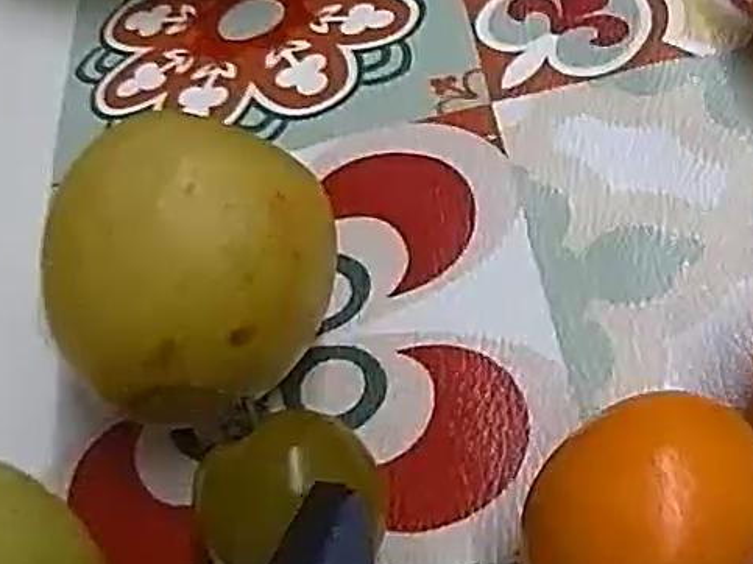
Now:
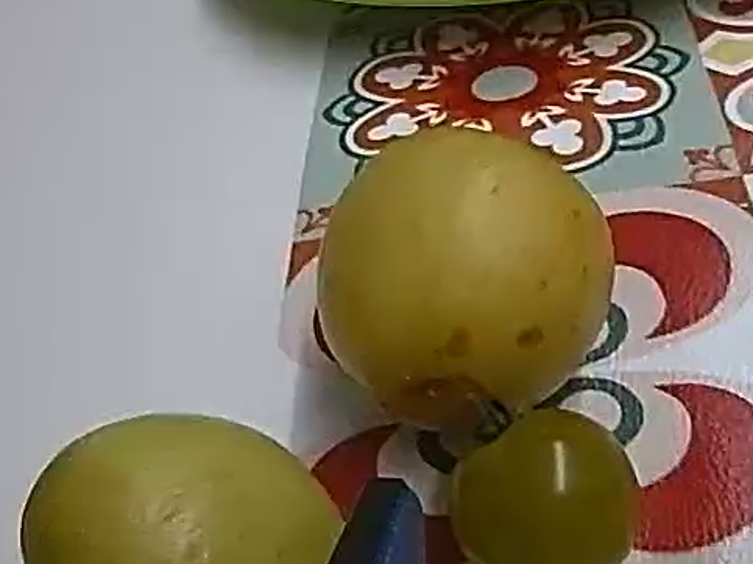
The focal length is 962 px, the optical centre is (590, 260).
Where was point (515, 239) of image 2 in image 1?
[214, 236]
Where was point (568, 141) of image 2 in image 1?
[312, 78]
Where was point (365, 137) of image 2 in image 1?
[113, 95]
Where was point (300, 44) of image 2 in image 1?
out of view
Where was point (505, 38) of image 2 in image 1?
out of view
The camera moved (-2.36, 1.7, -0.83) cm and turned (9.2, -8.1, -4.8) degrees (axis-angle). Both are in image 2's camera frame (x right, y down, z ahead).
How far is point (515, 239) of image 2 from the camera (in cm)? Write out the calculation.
In image 1: (214, 236)
Lens distortion: too large to triangulate
Depth by eye ≈ 14.0 cm
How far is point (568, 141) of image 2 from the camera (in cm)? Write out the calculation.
In image 1: (312, 78)
Lens distortion: too large to triangulate
Depth by eye ≈ 21.6 cm
